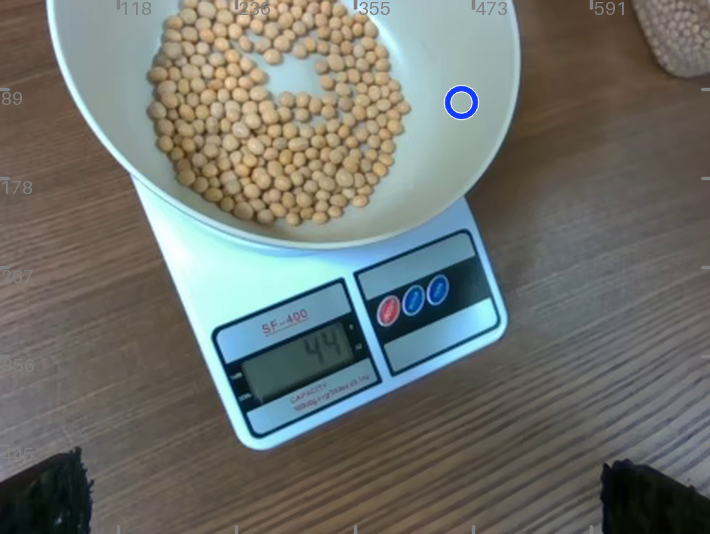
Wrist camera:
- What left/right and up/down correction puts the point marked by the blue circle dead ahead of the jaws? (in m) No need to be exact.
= 0.04 right, 0.04 up
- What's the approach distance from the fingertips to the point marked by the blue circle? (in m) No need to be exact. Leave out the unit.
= 0.18
